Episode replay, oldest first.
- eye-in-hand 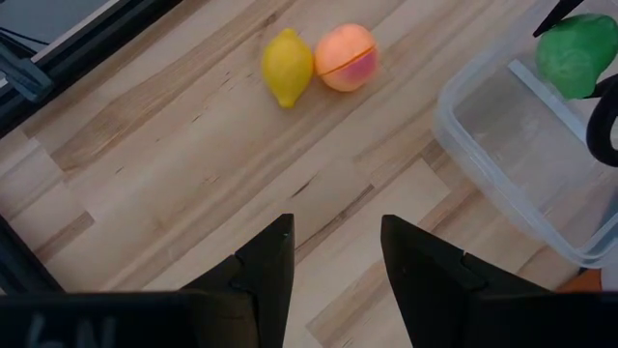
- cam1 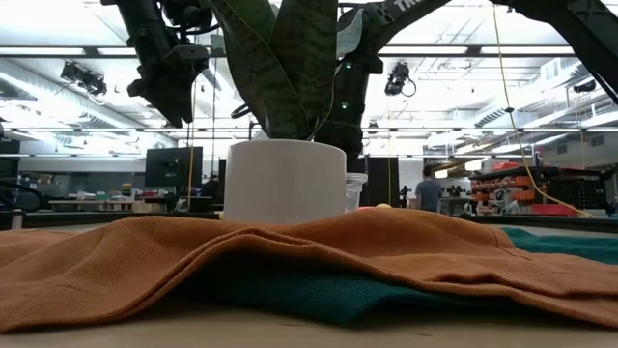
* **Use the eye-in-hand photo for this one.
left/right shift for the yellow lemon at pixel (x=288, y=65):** Left: 29 mm
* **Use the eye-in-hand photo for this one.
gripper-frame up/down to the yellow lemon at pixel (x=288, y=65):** Up: 53 mm
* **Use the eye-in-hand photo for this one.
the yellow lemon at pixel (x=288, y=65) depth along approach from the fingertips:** 165 mm
